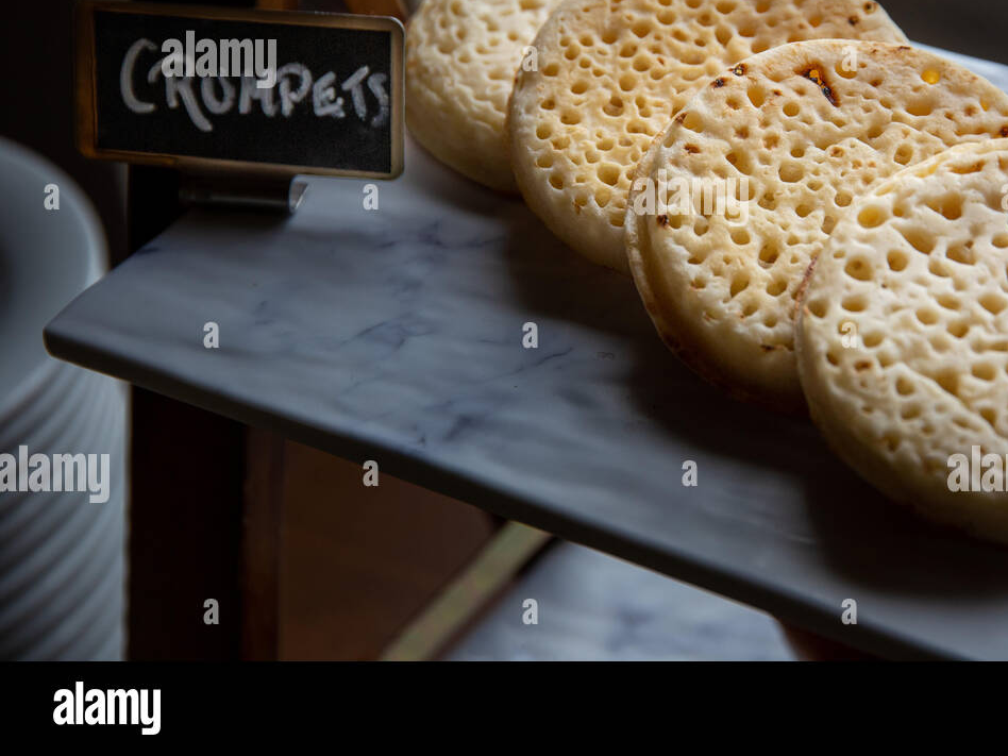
Input: Give me the direct distance from the small chalkboard sign at (239, 89) to the wooden chalkboard frame at (249, 18). Round it. Reply in plain English.
Output: The real-world distance between the small chalkboard sign at (239, 89) and the wooden chalkboard frame at (249, 18) is approximately 2 cm.
Input: Can you estimate how long the wooden chalkboard frame is? Round it. Reply in plain English.
Output: Measured end to end, the wooden chalkboard frame is approximately 8 cm.
Input: Quick one: depth of the small chalkboard sign? Round it. Reply in plain English.
Output: In this image, the depth of the small chalkboard sign is roughly 51 cm.
